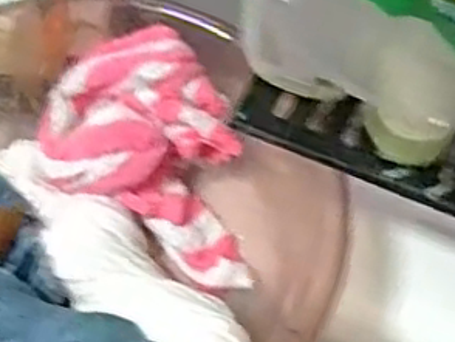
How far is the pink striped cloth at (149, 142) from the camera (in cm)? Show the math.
Edges: (176, 31), (177, 275)
True size ≈ 18.2 cm
Apparent size = √((177 − 176)² + (275 − 31)²) = 244 px
Focal length ≈ 890 px
Depth = focal length × true size ÷ apparent size = 890 × 18.2 ÷ 244 = 66.4 cm
